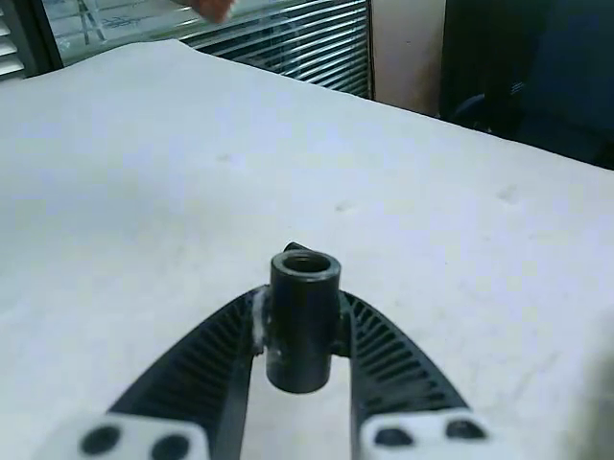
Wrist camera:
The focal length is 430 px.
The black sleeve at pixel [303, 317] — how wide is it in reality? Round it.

~2 cm

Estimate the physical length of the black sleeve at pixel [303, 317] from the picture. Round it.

~4 cm

